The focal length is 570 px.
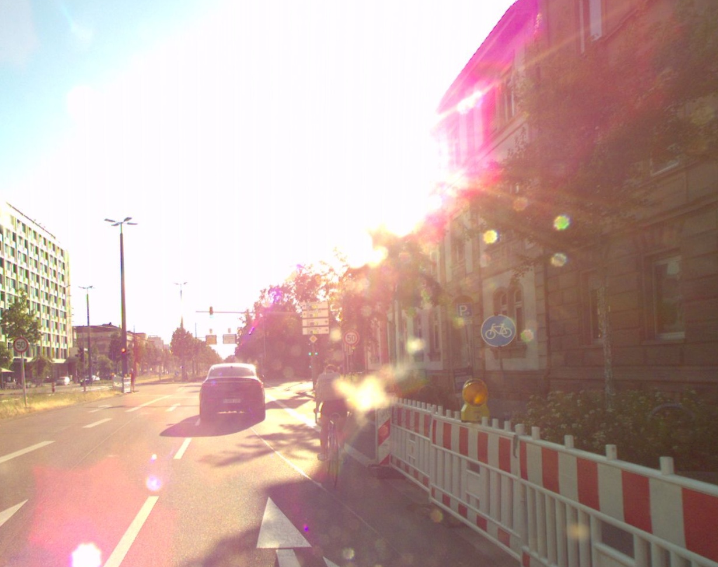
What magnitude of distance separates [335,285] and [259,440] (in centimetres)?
1726

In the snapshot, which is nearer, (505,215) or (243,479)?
(243,479)

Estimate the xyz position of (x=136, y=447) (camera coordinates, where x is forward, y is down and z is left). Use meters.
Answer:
(10.22, 3.16, 4.37)

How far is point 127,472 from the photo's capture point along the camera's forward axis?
303 inches

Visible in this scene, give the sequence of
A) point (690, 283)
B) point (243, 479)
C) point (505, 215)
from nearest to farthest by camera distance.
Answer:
point (243, 479), point (505, 215), point (690, 283)

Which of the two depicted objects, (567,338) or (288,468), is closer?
(288,468)

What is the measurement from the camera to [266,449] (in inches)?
407

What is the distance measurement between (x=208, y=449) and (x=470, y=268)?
16.4 meters

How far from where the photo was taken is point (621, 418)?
889 cm

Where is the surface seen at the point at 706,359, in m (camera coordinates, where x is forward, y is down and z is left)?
(13.24, 1.64, -6.68)

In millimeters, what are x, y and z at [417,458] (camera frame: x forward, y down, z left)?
(6892, 2067, -639)

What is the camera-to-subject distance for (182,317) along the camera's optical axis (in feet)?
223

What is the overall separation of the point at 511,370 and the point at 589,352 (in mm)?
4596

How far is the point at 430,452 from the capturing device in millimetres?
6118

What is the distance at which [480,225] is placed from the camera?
35.5 ft

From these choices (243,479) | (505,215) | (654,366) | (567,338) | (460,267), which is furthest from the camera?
(460,267)

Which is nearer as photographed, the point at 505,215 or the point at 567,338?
the point at 505,215

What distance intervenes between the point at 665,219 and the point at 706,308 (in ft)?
7.07

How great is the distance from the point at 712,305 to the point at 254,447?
30.9 ft

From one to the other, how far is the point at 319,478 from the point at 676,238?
10.1 meters

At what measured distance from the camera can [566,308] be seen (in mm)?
17847

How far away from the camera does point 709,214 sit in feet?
43.7

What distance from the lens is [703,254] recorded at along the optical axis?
531 inches
